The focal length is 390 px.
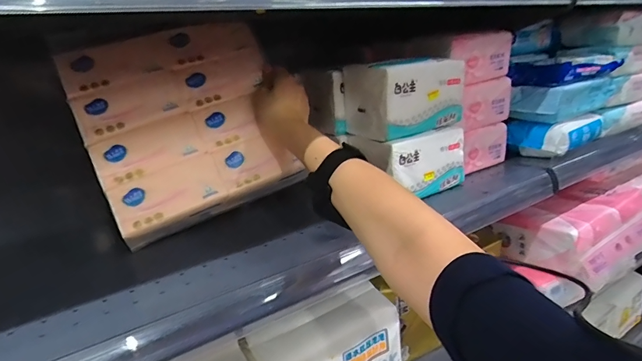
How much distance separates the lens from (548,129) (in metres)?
0.716

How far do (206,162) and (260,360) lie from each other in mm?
246

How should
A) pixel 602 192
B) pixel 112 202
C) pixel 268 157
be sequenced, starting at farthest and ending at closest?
1. pixel 602 192
2. pixel 268 157
3. pixel 112 202

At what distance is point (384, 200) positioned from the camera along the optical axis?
0.350m

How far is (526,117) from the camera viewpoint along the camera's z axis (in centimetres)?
72.9

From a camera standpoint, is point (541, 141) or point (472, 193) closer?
point (472, 193)

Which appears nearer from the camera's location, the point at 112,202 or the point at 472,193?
the point at 112,202

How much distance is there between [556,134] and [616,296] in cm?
65.4

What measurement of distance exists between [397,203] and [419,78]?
0.238 metres

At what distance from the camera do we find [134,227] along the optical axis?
44.5cm

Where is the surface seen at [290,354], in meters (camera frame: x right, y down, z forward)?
(-0.036, 0.209, 0.473)

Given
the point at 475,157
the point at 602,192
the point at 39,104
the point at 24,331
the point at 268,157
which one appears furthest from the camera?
the point at 602,192

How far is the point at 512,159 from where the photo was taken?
73.8 centimetres

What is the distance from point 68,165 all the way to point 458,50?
612 millimetres

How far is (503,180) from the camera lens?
663 millimetres

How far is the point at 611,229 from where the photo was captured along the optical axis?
75.9 cm

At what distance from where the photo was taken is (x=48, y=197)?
58.4cm

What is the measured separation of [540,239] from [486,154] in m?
0.181

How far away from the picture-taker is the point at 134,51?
501 mm

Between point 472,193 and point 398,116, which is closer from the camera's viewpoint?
point 398,116

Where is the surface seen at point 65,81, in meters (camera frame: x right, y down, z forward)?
(-0.307, -0.119, 0.474)

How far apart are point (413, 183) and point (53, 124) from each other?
0.535 metres

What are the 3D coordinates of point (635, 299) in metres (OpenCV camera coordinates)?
(0.891, 0.338, 1.118)
